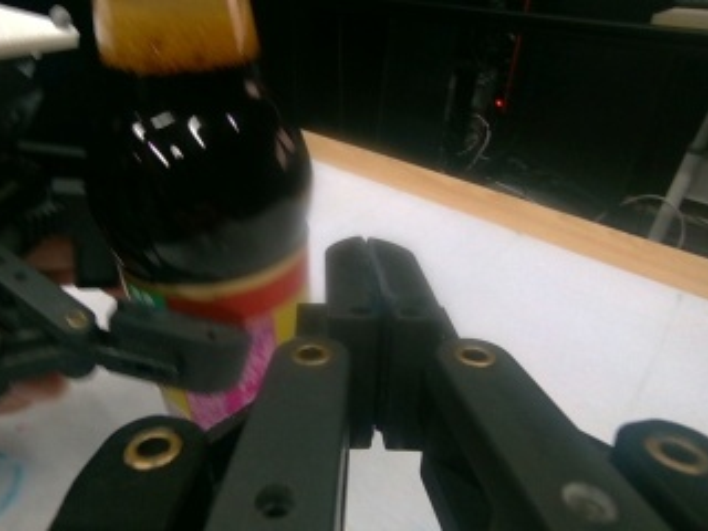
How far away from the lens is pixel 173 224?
11.9cm

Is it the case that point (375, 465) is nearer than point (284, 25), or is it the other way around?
point (375, 465)

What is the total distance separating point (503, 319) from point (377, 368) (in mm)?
255

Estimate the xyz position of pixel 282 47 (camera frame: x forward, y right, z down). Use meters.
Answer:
(1.308, -0.199, -0.599)

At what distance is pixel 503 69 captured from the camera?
180.6 cm

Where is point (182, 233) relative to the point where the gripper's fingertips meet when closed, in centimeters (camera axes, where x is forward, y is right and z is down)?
(0.7, -4.6, -1.5)

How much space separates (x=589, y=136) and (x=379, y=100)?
754 millimetres

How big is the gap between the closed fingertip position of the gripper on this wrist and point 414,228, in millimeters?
308

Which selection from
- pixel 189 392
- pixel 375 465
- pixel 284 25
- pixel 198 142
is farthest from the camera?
pixel 284 25

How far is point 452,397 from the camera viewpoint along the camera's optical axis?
2.60 inches

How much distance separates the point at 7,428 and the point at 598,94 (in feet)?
5.73

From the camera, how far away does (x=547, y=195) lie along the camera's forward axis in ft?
6.03

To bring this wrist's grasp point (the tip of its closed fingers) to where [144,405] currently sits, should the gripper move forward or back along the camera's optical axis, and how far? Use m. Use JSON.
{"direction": "forward", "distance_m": 0.139}

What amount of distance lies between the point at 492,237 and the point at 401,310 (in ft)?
1.13

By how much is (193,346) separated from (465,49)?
1834 mm

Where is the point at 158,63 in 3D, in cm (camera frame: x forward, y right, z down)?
(10.7, -4.5, -4.7)

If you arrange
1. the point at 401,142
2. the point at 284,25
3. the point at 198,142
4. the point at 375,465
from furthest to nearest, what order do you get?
the point at 401,142
the point at 284,25
the point at 375,465
the point at 198,142

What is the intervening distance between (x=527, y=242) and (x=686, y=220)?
1.34 metres

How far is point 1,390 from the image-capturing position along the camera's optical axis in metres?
0.12

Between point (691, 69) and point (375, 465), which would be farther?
point (691, 69)

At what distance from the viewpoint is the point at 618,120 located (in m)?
1.53

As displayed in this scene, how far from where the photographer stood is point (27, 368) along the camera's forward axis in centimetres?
11.7

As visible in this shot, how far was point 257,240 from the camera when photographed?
0.419 feet

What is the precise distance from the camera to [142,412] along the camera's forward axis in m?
0.25

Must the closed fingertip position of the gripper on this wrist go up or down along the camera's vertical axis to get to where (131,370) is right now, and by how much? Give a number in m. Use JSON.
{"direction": "down", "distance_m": 0.023}

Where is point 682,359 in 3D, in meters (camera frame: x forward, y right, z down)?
(0.298, 0.196, 0.056)

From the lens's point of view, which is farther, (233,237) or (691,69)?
(691,69)
